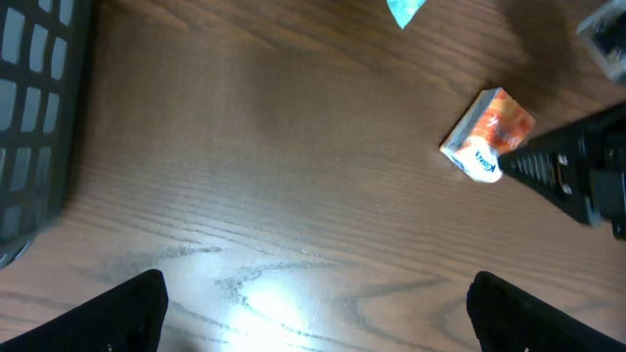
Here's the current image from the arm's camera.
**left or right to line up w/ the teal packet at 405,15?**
right

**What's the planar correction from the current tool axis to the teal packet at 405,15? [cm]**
right: 8.0, up: 7.8

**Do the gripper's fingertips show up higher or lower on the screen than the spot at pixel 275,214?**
lower

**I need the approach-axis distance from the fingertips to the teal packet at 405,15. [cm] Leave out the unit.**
24.3

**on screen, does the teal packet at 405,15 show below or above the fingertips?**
above

